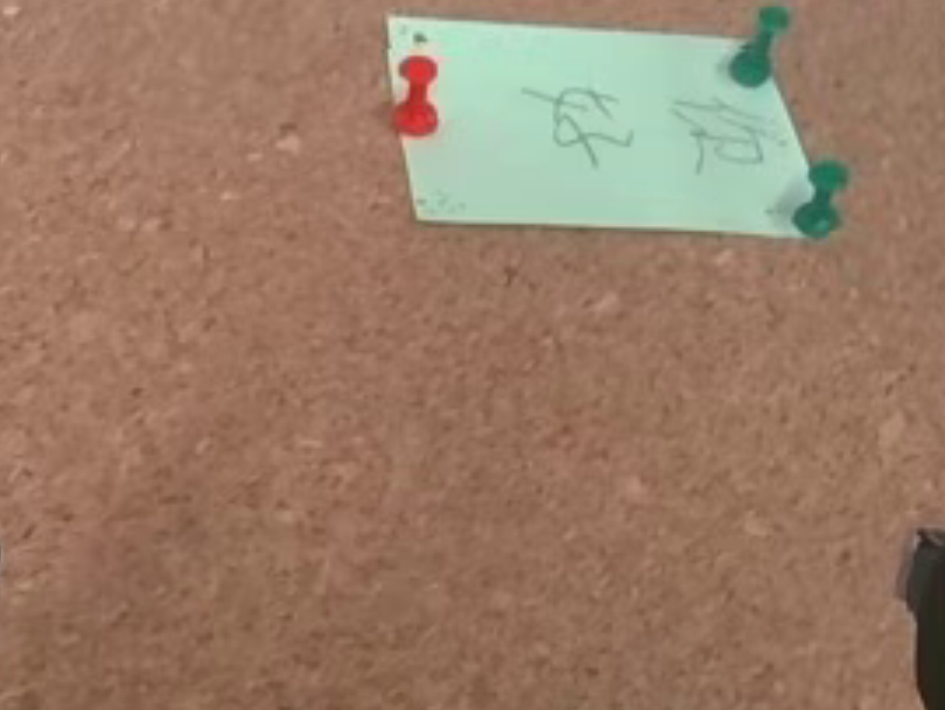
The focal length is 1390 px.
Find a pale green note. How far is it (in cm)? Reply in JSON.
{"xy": [572, 124], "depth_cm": 25.0}
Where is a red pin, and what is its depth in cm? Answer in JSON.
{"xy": [414, 120], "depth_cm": 24.4}
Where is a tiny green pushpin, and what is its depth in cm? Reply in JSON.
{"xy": [757, 61], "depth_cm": 26.2}
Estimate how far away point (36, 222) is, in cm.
22.1
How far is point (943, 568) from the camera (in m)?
0.10
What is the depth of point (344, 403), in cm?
20.9
